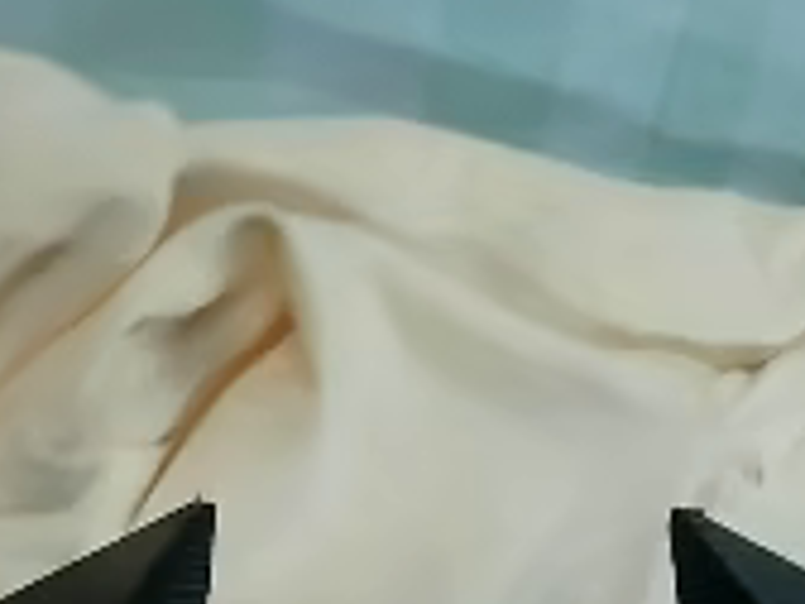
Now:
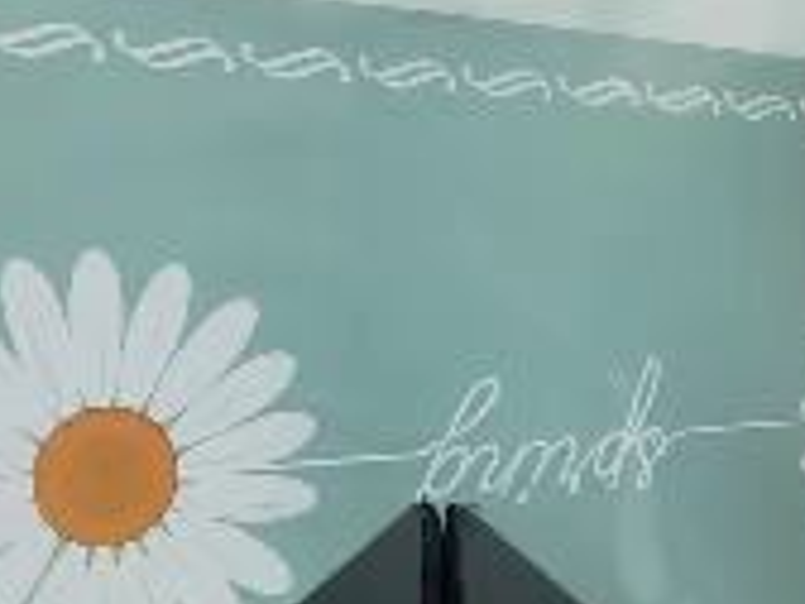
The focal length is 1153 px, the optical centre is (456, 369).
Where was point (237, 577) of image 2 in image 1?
out of view
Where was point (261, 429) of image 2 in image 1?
out of view
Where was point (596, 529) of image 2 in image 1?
out of view
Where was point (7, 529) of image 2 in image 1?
out of view
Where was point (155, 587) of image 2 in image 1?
out of view
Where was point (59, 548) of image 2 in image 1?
out of view
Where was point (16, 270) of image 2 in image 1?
out of view
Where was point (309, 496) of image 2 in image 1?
out of view
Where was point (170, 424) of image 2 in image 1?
out of view
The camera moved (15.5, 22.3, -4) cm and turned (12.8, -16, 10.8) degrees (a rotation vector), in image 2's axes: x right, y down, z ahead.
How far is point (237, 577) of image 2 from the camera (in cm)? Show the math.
Match in image 1: out of view, so can't triangulate
Estimated depth ≈ 33.1 cm
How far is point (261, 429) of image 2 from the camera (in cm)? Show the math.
Match in image 1: out of view, so can't triangulate
Estimated depth ≈ 33.2 cm
